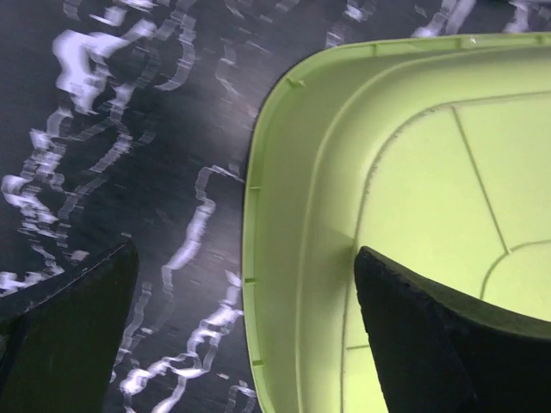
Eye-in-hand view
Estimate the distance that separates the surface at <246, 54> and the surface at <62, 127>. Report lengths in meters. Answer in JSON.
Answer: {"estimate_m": 0.106}
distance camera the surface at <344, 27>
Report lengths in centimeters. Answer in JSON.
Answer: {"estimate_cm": 20.8}
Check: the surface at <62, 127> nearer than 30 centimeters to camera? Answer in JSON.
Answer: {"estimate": true}
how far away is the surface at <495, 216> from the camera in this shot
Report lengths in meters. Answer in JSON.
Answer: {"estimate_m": 0.162}
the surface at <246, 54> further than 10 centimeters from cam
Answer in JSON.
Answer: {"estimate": true}
